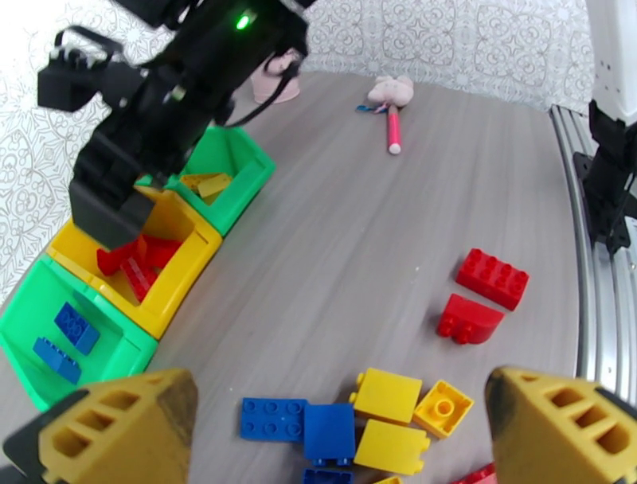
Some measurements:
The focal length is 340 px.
Operator: how far to the blue lego at (328,424) from the fingertips
[centimetres] Just the number.
Robot: 12.0
Operator: you're the gripper. is the blue brick at (275,420) less than 25 centimeters from your fingertips? Write 1 for yes and 0 for no.
Robot: 1
Operator: Does the end effector need a leftward or rightward shift to align with the green plastic bin at (224,150)?
Robot: left
